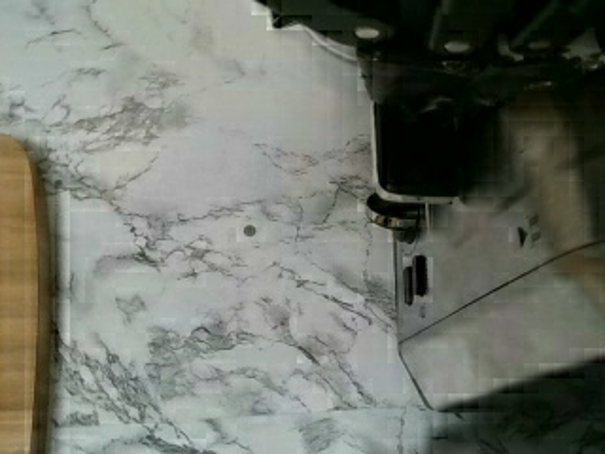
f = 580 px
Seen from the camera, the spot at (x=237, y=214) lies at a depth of 29.4 cm.
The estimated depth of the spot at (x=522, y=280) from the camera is 14.9 cm.
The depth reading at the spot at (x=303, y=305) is 28.1 cm.
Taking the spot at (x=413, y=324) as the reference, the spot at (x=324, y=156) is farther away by 7.7 cm.
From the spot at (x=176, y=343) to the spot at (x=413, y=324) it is 10.9 cm.
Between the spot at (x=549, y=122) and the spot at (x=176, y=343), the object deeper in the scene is the spot at (x=176, y=343).
